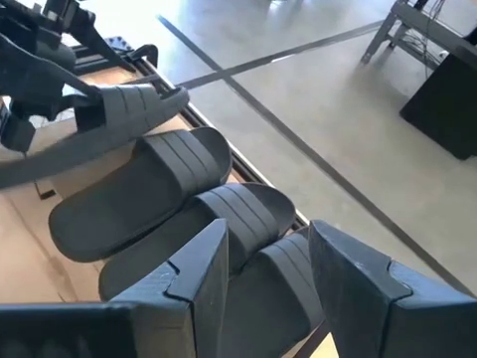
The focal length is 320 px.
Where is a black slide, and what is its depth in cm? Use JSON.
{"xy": [180, 164], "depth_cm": 37.5}
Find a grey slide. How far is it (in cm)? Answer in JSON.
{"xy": [133, 109], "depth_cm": 36.2}
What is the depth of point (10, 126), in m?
0.291
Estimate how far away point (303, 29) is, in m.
2.992
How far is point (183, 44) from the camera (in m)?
2.373
